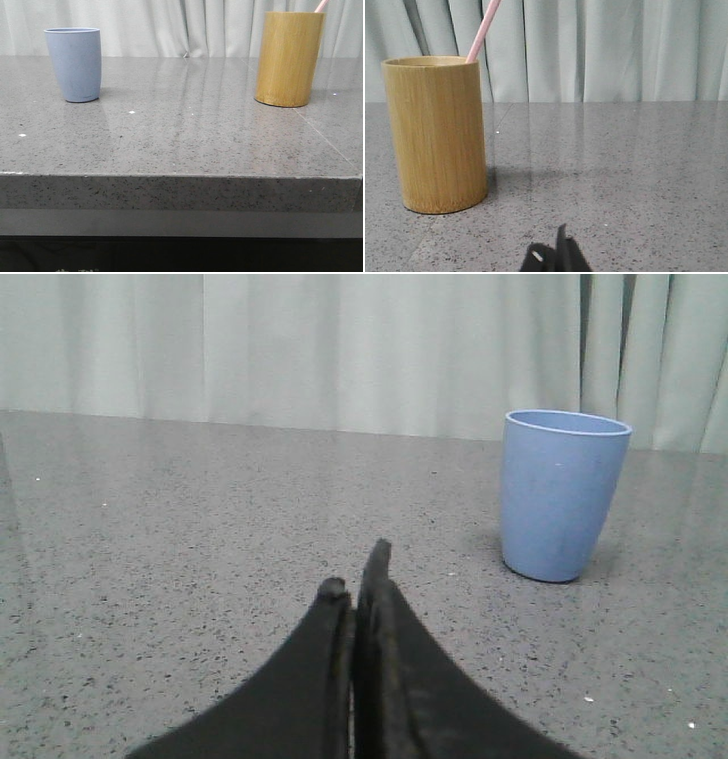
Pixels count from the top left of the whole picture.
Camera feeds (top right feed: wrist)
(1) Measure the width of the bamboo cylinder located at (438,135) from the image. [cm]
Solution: 8 cm.
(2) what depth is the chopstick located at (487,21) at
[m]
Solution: 0.33 m.
